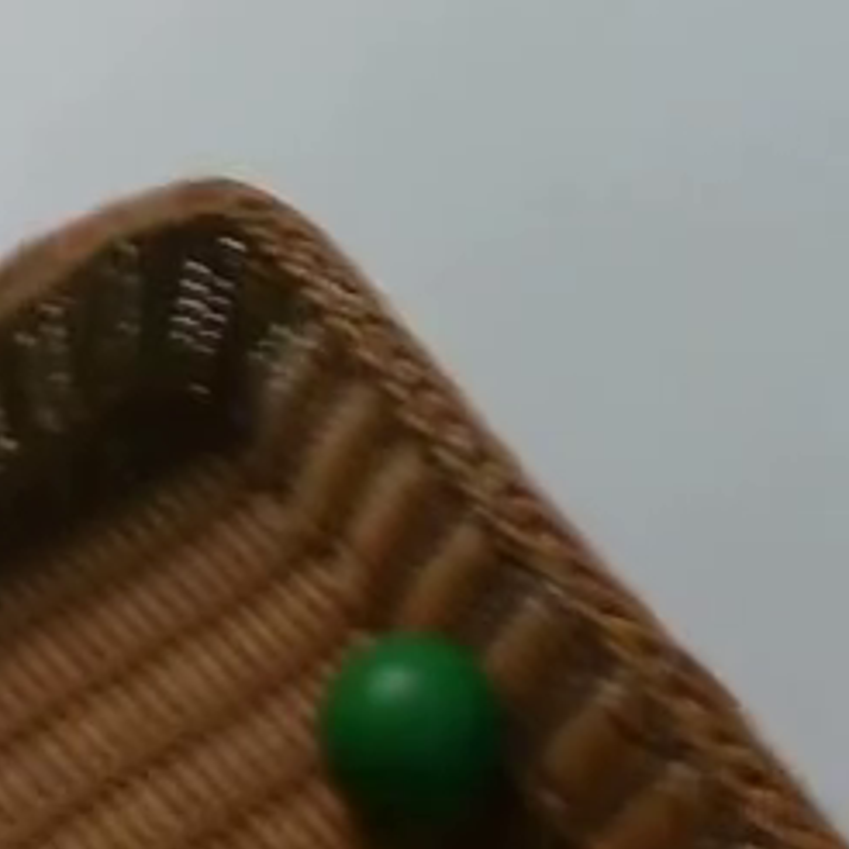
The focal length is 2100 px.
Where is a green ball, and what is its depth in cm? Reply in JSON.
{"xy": [408, 712], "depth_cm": 50.2}
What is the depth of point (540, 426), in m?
0.586
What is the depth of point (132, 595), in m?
0.541
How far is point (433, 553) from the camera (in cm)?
51.5
